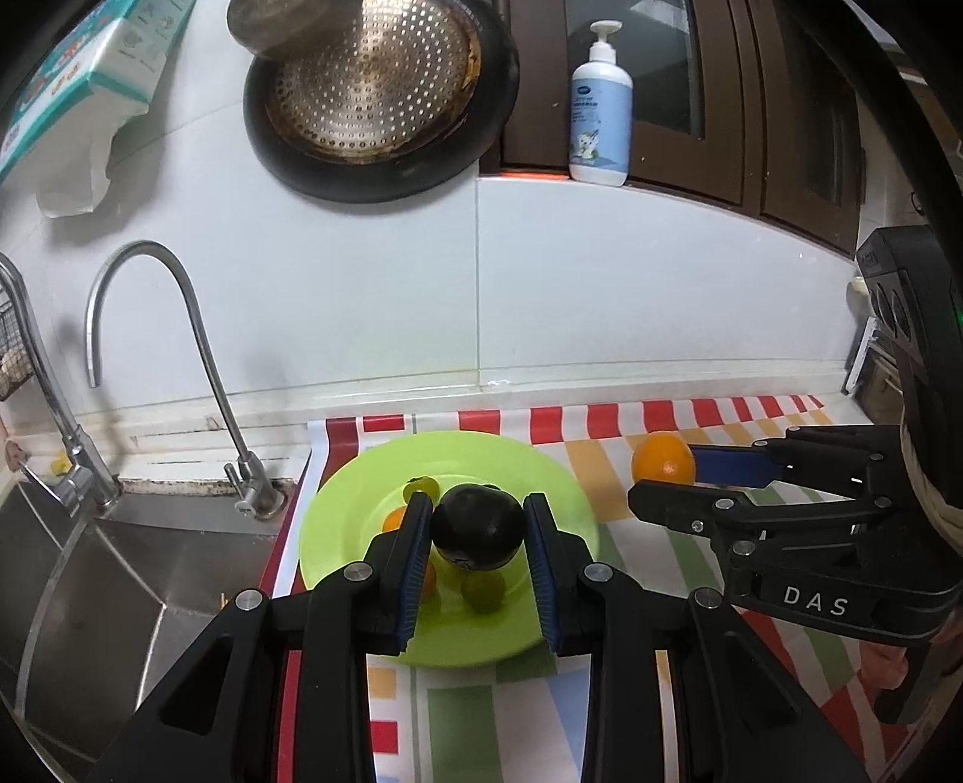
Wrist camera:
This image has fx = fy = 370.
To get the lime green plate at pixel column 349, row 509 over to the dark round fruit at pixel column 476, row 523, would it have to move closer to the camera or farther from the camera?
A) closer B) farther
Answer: A
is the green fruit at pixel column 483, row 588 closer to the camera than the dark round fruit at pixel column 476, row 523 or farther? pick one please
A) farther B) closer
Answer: A
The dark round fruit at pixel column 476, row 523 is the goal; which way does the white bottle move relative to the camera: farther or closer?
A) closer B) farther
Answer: A
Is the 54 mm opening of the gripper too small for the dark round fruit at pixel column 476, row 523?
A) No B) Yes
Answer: A
